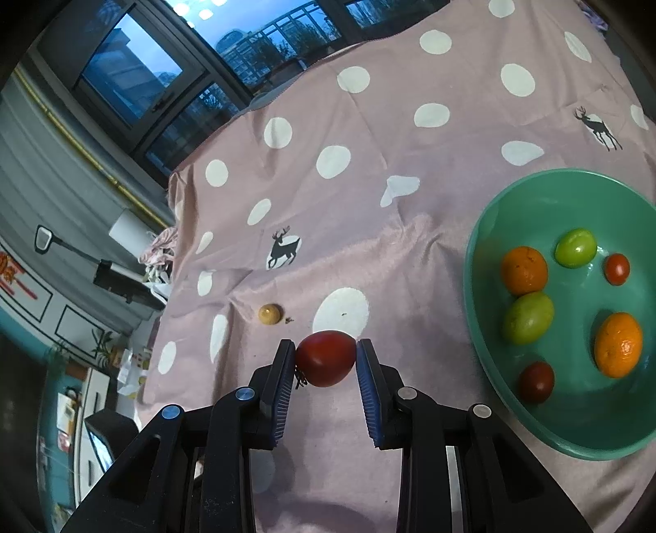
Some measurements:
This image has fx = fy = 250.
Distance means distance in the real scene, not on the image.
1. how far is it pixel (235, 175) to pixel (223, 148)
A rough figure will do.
8 centimeters
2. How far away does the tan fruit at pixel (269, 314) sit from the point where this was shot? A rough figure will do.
30 centimeters
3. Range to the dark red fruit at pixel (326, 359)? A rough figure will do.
11 centimeters
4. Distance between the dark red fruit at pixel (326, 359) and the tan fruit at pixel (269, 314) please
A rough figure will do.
20 centimeters
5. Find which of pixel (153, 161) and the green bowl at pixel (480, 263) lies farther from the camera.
pixel (153, 161)
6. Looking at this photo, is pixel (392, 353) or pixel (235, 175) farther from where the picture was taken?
pixel (235, 175)
